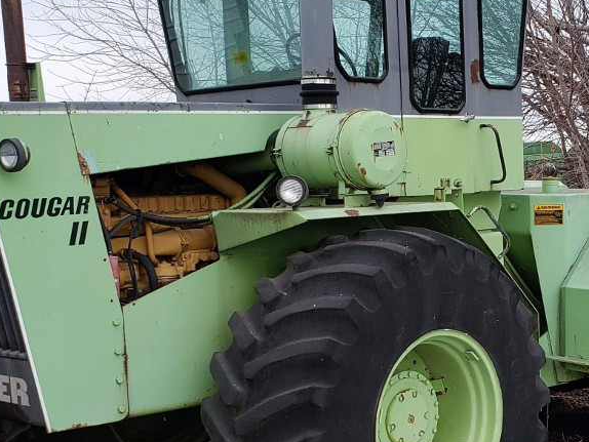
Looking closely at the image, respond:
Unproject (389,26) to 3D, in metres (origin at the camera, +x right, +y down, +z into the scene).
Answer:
(0.46, -0.94, 5.05)

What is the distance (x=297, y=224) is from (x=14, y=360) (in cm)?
118

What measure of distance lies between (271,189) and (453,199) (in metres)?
1.12

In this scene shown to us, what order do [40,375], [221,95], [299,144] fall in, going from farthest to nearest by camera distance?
1. [221,95]
2. [299,144]
3. [40,375]

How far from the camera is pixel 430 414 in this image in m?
4.50

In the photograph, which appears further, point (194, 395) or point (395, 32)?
point (395, 32)

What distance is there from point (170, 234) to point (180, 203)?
21 cm

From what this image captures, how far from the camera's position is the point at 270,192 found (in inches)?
188

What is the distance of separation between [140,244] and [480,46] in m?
2.25

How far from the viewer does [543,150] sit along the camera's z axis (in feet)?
34.6

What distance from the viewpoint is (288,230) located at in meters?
4.46

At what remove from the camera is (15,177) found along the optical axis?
3.77 meters

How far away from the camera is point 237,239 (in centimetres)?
432

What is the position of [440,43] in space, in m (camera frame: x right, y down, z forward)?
(0.75, -0.91, 5.33)

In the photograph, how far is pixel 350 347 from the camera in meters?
3.95

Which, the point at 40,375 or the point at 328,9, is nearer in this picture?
the point at 40,375

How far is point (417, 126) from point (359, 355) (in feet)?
5.15

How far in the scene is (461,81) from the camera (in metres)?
5.43

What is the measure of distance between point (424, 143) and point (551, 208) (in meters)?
1.04

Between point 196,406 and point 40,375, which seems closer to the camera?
point 40,375

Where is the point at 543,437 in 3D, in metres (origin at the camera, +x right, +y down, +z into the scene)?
(1.15, 1.00, 4.73)

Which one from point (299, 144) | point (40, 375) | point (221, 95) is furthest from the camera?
point (221, 95)

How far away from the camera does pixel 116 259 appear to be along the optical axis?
13.5ft
